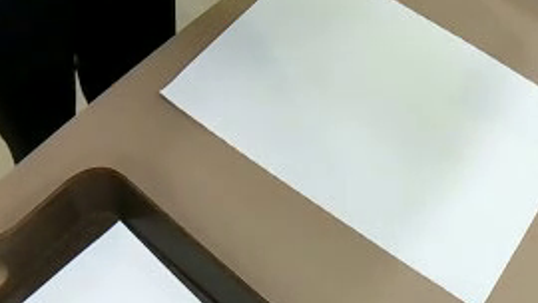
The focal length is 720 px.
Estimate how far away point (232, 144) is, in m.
0.548
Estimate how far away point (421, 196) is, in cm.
54.5
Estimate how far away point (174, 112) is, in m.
0.557
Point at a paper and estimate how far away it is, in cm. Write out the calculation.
Location: (355, 98)
Endpoints: (238, 21), (533, 214)
Size in the image = √((533 − 238)² + (214 − 21)²) = 353 px
True size ≈ 29.3 cm
Depth = focal length × true size ÷ size in the image = 720 × 29.3 ÷ 353 = 59.8 cm
